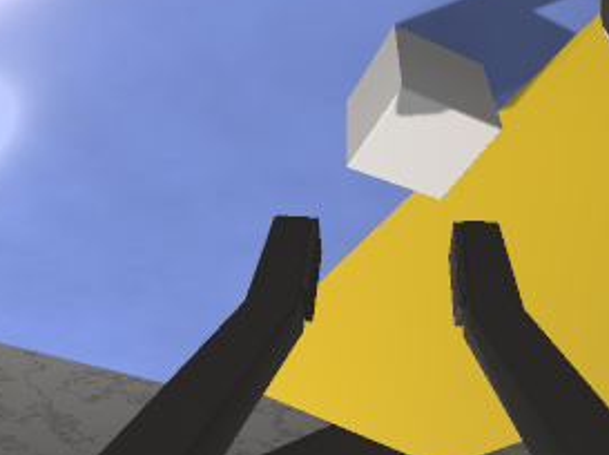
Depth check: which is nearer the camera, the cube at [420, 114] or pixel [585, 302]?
It's the cube at [420, 114].
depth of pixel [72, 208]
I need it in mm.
About 224 millimeters from the camera.
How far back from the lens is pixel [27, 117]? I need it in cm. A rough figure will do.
About 19 centimeters from the camera.
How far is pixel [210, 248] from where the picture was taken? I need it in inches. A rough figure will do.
About 9 inches.
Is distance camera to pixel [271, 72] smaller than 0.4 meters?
yes
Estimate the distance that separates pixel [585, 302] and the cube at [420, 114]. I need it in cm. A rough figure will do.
Roughly 17 centimeters in a straight line.
